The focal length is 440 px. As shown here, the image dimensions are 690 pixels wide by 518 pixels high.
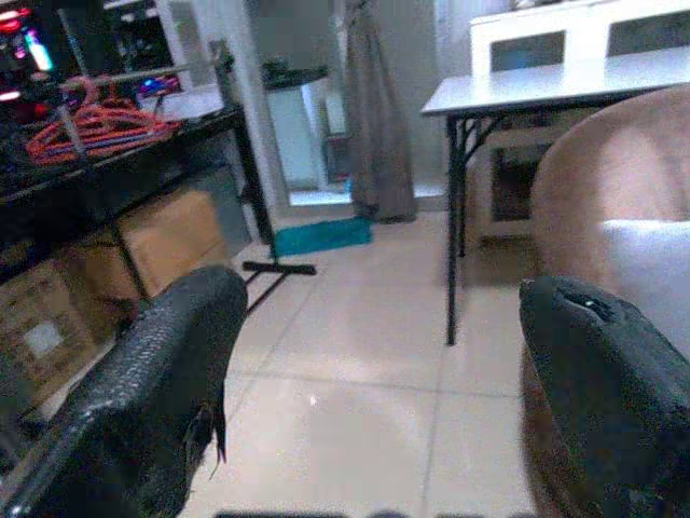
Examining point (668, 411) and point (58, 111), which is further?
point (58, 111)

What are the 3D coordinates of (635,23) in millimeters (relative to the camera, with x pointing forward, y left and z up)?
(1279, -818, 687)

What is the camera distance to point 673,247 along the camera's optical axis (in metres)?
0.359

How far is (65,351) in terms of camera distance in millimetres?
1389

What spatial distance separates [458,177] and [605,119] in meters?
0.367

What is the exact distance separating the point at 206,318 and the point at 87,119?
1.258 metres

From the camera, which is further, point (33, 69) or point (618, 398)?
point (33, 69)

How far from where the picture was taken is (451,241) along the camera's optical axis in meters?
1.122

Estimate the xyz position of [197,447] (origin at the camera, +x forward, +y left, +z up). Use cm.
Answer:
(7.2, 2.6, -3.1)

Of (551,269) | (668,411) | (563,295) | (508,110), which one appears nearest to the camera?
(668,411)

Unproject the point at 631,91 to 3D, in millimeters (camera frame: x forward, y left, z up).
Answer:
(871, -550, 333)

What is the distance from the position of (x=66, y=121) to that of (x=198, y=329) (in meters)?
1.230

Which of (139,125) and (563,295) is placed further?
(139,125)

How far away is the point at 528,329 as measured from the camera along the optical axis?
0.322ft

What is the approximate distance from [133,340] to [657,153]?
2.879ft

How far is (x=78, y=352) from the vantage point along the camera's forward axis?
1.427m

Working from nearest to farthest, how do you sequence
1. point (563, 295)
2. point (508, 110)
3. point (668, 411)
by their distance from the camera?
point (668, 411) < point (563, 295) < point (508, 110)

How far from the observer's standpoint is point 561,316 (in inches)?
3.31

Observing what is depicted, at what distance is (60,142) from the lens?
3.607 feet

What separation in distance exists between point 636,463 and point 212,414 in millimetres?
67

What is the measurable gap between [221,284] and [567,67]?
1.438 m

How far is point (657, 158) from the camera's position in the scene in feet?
2.399

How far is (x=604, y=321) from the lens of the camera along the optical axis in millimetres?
74
